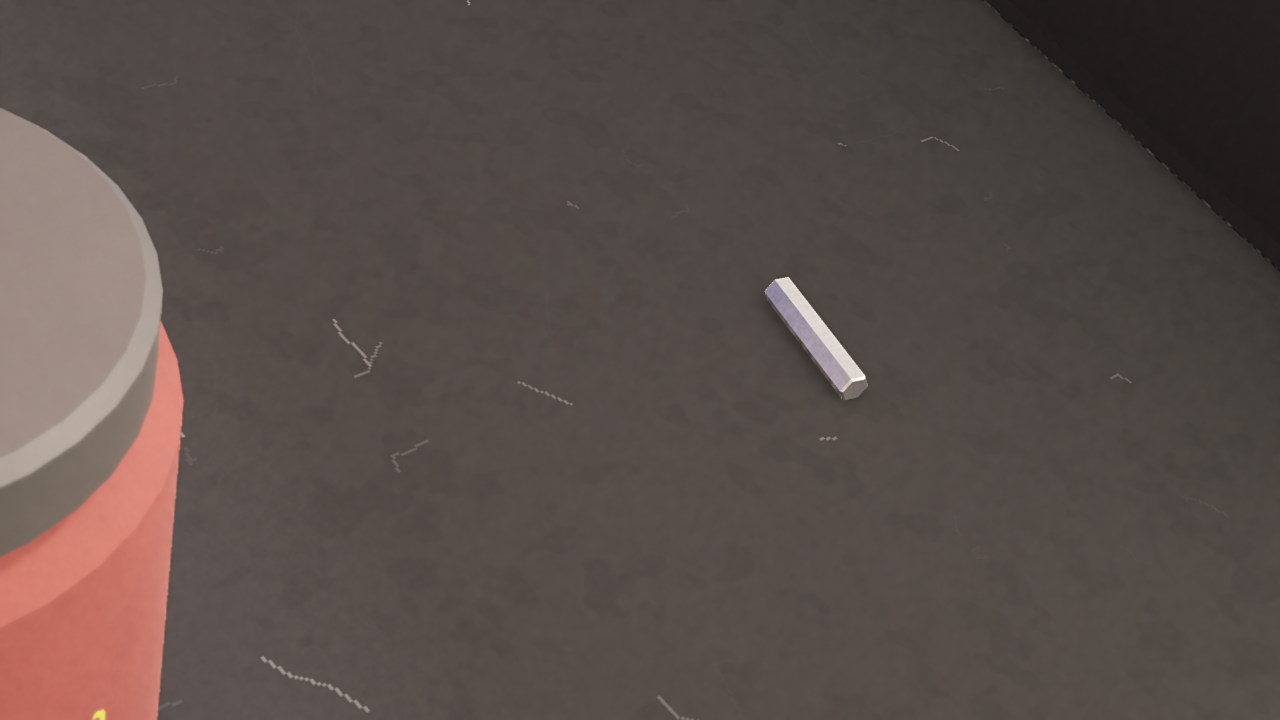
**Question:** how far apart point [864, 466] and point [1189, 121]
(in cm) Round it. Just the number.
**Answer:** 15

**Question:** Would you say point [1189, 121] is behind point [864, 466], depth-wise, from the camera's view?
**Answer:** yes

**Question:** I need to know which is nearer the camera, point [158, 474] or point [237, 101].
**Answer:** point [158, 474]

